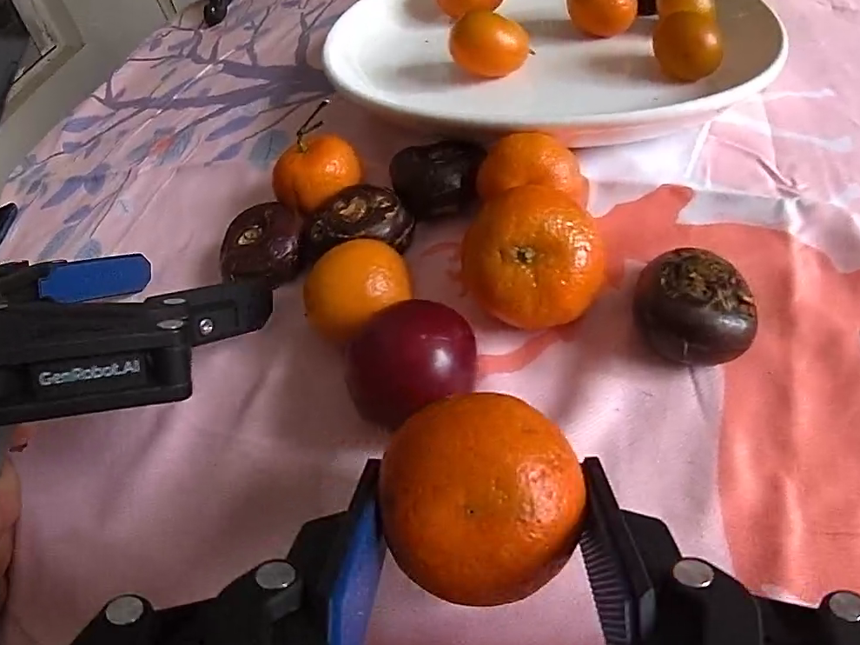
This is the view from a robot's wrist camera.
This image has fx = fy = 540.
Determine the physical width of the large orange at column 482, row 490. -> around 0.040 meters
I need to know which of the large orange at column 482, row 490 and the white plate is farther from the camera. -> the white plate
